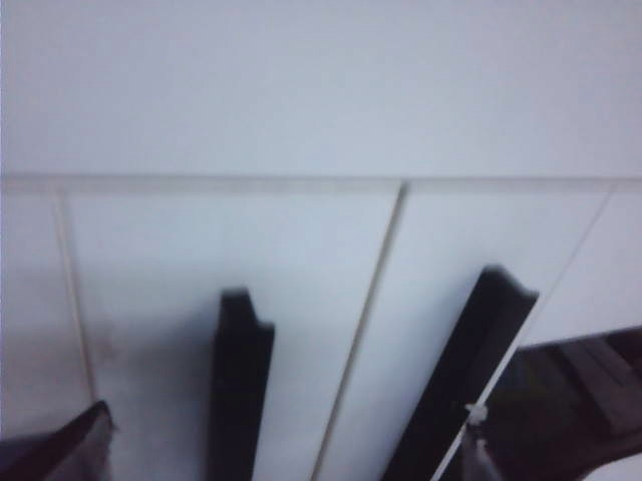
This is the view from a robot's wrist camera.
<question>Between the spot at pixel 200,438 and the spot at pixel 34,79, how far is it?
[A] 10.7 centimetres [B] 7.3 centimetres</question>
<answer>A</answer>
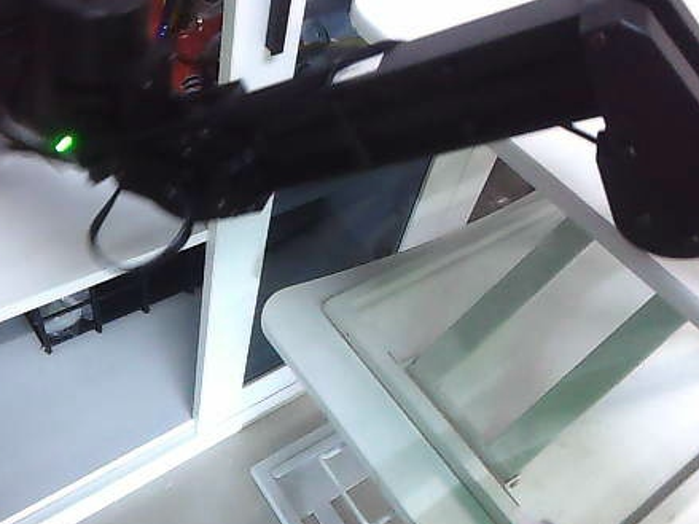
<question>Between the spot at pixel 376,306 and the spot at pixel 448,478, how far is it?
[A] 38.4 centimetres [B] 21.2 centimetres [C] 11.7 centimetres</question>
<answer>B</answer>
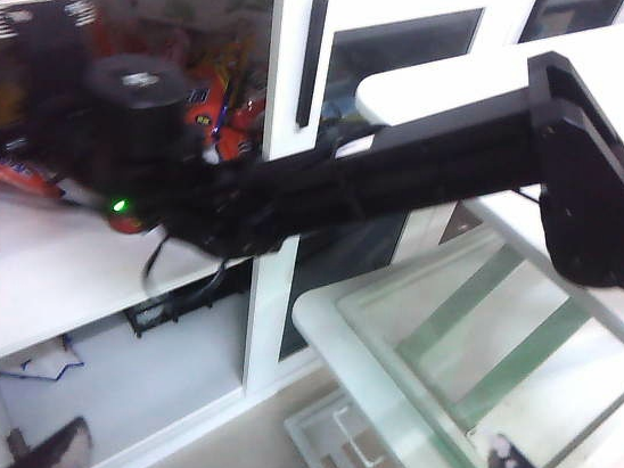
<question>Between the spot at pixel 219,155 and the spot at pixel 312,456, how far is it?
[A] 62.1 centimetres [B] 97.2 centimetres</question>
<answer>A</answer>
